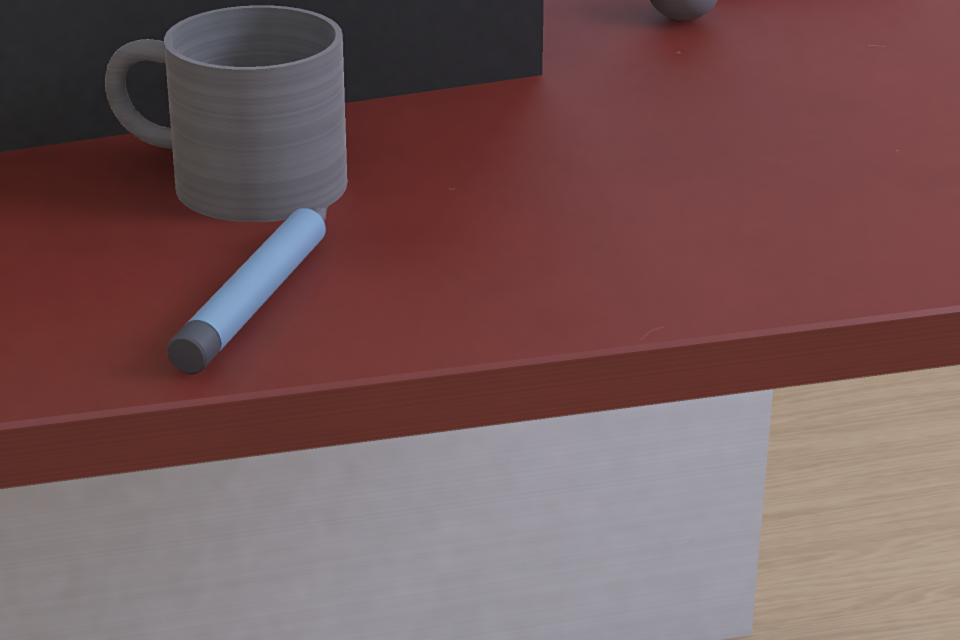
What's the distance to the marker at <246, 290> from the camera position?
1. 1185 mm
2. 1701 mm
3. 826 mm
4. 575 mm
3
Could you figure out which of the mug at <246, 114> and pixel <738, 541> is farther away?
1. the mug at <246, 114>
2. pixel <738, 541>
2
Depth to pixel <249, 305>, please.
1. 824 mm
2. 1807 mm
1
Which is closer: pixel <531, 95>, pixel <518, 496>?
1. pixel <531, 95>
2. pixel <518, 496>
1
